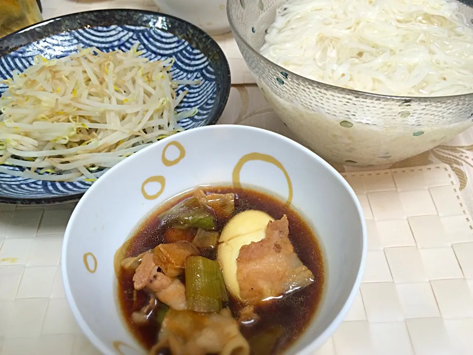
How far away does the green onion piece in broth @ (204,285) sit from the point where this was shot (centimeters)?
24.1 centimeters
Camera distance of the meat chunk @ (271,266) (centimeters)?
24.2 centimeters
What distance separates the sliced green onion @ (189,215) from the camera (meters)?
0.274 meters
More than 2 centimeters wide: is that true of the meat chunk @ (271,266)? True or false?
true
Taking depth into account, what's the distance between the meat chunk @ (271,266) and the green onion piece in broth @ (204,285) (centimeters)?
3.3 centimeters
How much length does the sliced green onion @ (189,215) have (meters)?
0.030 meters
